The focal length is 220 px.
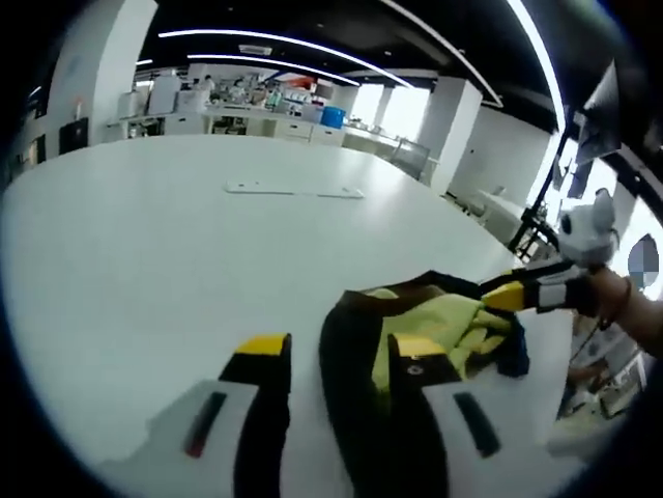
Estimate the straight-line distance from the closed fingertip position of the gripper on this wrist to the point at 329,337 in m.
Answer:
0.047

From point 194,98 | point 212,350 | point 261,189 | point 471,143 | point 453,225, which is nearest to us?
point 212,350

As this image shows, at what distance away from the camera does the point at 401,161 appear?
8.929ft

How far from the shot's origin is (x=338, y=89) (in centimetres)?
600.8

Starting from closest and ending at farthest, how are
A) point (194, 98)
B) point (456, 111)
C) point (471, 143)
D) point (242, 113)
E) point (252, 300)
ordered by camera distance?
point (252, 300) → point (194, 98) → point (242, 113) → point (456, 111) → point (471, 143)

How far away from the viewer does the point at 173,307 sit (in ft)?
0.482

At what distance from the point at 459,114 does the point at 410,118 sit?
173.6 cm

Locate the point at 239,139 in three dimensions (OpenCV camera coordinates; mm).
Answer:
(-370, -385, 690)

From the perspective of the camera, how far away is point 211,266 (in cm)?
20.3

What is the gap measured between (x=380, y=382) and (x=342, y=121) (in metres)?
2.786

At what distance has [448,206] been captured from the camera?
0.683m

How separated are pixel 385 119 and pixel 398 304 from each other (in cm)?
675.6

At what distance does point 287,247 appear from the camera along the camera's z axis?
26.7 centimetres

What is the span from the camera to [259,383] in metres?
0.068

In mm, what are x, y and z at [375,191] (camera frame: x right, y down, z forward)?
(95, -134, 555)

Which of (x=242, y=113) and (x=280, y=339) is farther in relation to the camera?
(x=242, y=113)

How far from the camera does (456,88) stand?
10.415 feet

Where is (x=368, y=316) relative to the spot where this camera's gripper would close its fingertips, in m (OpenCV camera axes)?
(0.028, 0.015, 0.060)

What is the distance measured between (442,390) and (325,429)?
10.1cm

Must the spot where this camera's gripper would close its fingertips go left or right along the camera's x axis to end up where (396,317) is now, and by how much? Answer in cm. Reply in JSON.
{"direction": "right", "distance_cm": 5.3}

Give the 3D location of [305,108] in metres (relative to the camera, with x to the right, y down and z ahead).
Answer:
(-0.456, -1.807, 2.523)

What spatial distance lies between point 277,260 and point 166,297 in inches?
5.15

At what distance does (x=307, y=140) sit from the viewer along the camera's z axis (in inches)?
86.30

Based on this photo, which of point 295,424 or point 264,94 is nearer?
point 295,424

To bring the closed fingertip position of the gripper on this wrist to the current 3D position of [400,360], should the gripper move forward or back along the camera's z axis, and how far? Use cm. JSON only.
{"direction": "back", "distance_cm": 3.9}

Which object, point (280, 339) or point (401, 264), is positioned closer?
point (280, 339)

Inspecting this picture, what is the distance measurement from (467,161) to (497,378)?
5662mm
